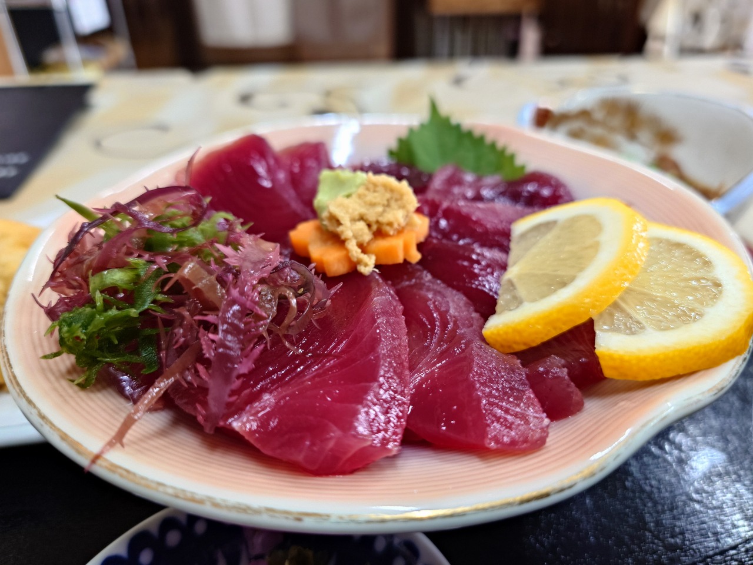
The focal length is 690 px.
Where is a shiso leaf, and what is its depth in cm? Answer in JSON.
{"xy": [454, 148], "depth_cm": 26.1}
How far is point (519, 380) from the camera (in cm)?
16.4
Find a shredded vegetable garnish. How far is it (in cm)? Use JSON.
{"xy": [173, 299], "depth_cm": 16.3}
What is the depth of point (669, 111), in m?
0.294
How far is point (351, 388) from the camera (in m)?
0.154
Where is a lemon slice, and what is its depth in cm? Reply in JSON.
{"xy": [565, 269], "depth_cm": 17.4}
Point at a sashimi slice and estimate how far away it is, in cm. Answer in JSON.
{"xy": [328, 386], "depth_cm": 15.5}
